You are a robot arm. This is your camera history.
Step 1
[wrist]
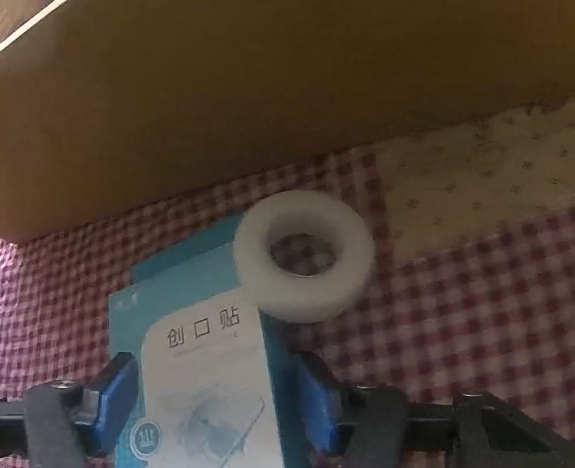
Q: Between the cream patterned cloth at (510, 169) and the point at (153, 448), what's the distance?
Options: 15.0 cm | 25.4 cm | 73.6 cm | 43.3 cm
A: 15.0 cm
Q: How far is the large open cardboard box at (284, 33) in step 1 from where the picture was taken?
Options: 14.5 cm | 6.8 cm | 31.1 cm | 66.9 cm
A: 14.5 cm
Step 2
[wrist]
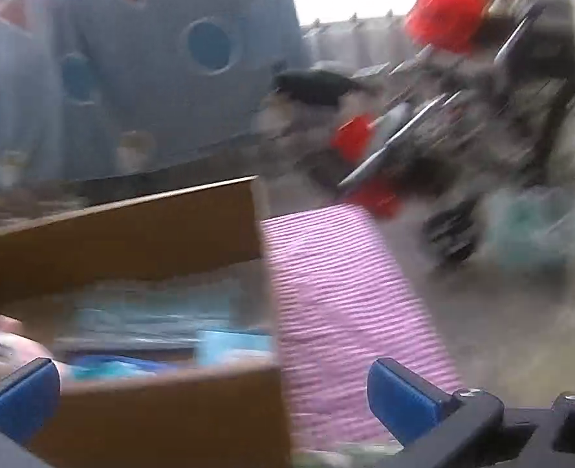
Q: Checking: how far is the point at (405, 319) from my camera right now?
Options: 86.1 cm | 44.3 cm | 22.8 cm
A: 44.3 cm
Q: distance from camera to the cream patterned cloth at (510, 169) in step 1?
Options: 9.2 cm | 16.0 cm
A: 16.0 cm
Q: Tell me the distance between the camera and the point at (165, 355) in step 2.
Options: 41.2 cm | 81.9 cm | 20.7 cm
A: 41.2 cm
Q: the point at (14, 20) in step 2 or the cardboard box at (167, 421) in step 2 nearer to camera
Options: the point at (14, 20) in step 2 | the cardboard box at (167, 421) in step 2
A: the cardboard box at (167, 421) in step 2
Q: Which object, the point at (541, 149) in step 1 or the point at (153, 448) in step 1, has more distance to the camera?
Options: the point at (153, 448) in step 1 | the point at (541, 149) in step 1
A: the point at (541, 149) in step 1
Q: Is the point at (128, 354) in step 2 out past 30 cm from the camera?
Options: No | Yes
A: Yes
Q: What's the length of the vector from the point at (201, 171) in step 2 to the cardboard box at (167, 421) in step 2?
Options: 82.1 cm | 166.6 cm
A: 166.6 cm
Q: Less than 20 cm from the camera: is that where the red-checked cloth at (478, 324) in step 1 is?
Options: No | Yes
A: Yes
